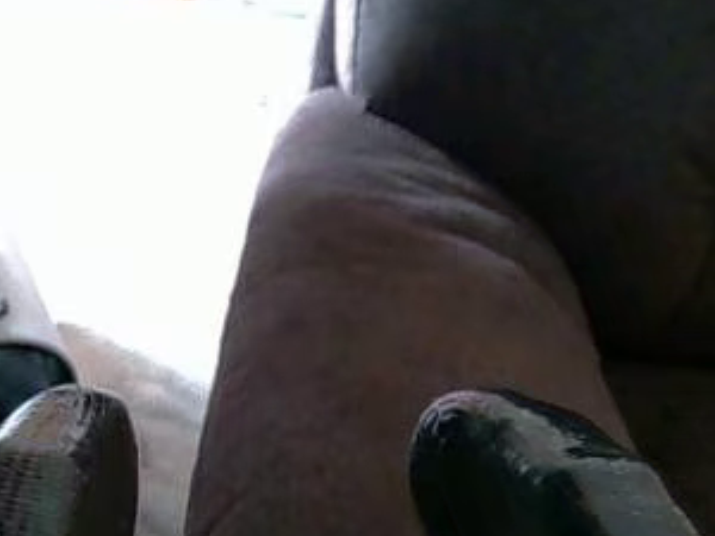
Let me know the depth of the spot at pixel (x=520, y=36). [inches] Close to 28.9 in.
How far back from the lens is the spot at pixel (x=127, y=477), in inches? Somewhere near 3.7 in.
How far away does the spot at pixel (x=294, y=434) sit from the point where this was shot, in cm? It's 44.8 cm away.
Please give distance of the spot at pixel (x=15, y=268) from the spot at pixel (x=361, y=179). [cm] Somewhere around 53.2 cm.
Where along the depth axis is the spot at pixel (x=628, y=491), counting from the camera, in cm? Close to 7.5 cm.
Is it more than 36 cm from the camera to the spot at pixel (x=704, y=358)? Yes
